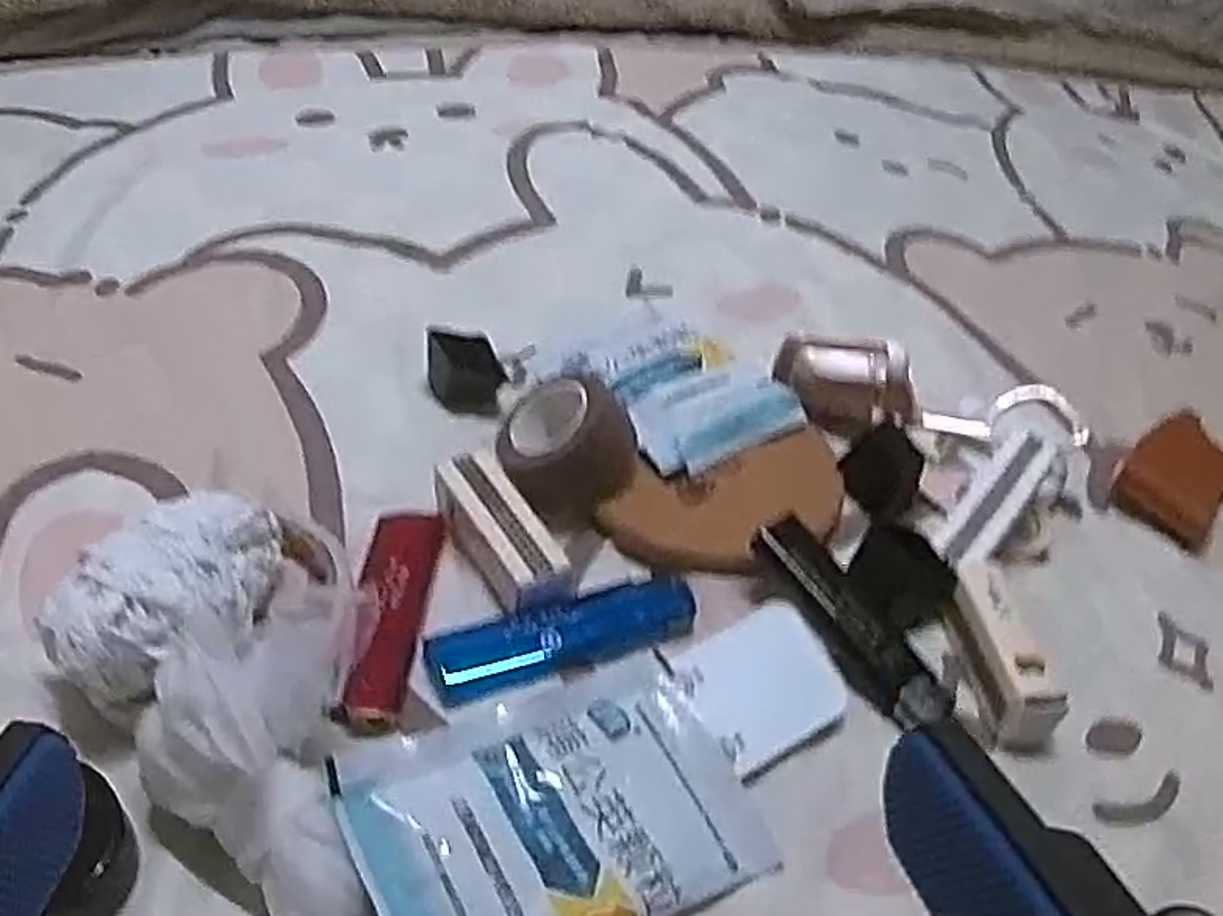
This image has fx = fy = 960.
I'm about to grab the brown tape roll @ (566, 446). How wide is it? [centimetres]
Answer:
Approximately 4.3 centimetres
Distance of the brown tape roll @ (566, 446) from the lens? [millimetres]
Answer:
Approximately 302 millimetres
